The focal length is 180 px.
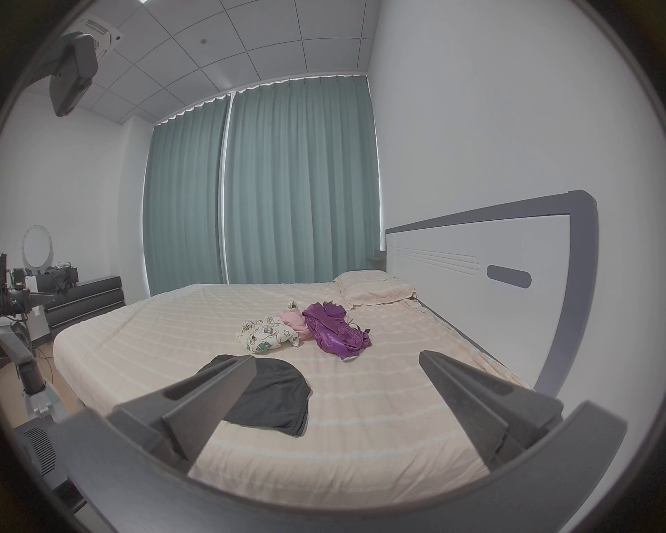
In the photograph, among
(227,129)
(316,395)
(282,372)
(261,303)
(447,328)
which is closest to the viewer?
(316,395)

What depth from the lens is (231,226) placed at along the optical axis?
6.161 ft

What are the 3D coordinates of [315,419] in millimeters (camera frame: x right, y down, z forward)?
(-36, 321, 308)

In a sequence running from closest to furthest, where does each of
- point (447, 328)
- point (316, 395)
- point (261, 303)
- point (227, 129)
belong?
point (316, 395) → point (447, 328) → point (261, 303) → point (227, 129)

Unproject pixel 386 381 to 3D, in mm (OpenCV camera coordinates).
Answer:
(142, 300, 415)

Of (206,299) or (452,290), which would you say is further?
(206,299)

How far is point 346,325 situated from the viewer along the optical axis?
662 mm

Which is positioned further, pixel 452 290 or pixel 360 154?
pixel 360 154

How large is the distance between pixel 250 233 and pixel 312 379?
1.82 metres

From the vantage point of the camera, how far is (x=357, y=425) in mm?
290

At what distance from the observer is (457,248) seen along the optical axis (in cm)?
58.9

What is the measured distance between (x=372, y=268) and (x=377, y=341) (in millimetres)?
1352

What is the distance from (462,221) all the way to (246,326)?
36.32 inches

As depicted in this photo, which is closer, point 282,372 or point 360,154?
point 282,372

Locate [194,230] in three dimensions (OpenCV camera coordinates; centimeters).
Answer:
(-171.8, -45.2, 188.2)

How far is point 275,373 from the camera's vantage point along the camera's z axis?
0.42m

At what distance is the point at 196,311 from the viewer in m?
0.90

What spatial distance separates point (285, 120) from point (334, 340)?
2328 mm

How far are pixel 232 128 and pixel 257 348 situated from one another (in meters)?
2.49

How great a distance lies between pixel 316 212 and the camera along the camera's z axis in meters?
1.86

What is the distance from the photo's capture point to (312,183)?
181.0cm

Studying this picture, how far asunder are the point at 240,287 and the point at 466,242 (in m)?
1.62

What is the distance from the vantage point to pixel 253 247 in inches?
75.48
